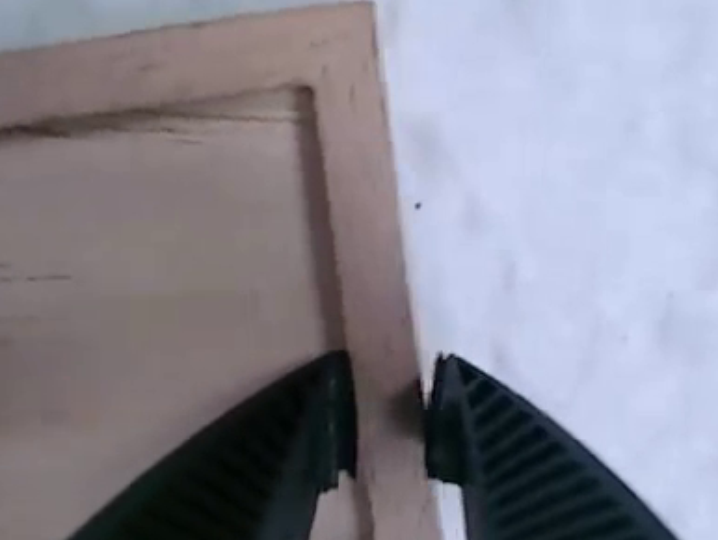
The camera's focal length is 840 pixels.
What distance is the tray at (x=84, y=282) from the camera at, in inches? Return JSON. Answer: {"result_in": 4.9}
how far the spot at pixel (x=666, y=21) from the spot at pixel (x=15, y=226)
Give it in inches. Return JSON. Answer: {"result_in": 3.8}
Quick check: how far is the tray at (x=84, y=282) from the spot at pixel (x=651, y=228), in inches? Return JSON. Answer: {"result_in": 3.3}
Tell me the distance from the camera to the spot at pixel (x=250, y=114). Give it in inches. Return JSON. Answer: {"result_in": 4.6}
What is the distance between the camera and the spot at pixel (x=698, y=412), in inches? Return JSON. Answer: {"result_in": 4.9}
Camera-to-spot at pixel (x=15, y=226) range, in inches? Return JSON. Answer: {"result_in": 4.9}
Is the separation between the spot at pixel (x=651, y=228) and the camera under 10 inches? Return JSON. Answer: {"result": true}
